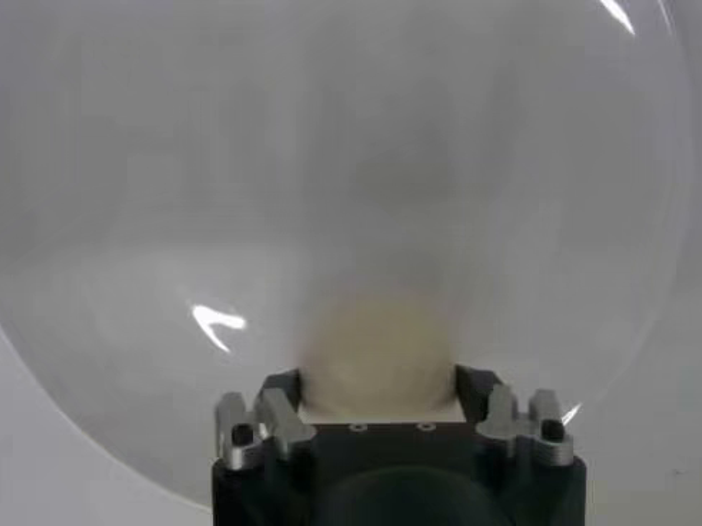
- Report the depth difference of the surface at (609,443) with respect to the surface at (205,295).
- Just about 4 centimeters.
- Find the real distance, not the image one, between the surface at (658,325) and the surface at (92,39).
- Best guess: 30 centimeters.
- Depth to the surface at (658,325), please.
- Its depth is about 25 centimeters.
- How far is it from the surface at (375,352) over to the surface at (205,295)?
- Best guess: 8 centimeters.
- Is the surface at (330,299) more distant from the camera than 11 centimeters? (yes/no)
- Yes.
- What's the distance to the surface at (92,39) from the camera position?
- It's 19 centimeters away.
